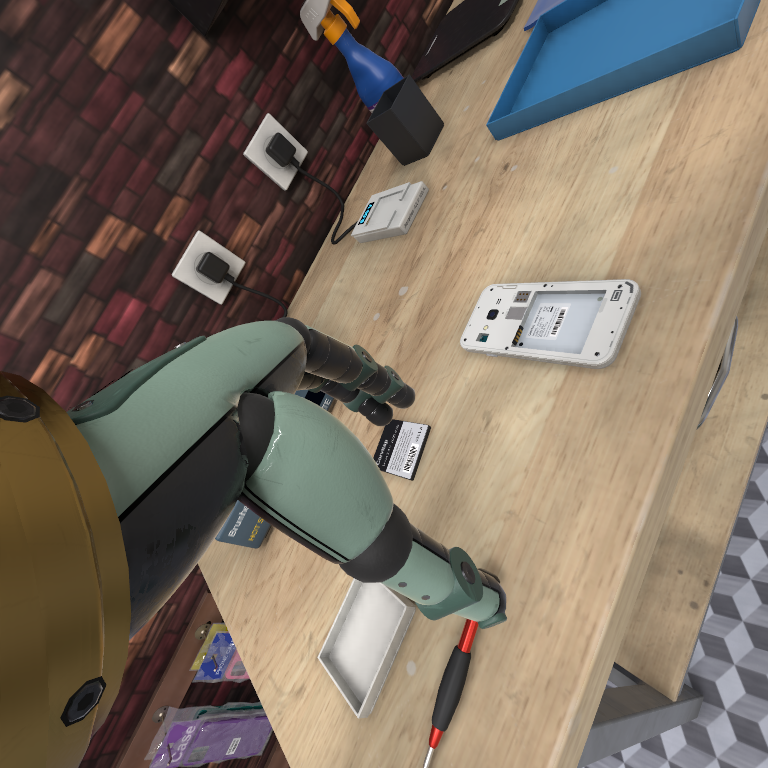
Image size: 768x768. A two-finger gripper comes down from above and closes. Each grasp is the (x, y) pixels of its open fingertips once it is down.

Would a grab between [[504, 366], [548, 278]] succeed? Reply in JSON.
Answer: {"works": true}

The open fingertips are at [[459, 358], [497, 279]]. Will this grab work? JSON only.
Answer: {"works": false, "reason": "off_balance"}

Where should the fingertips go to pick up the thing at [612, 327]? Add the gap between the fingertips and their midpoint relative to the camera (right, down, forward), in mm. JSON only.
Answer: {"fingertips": [[518, 371], [559, 275]], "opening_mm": 90, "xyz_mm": [126, -50, 325]}

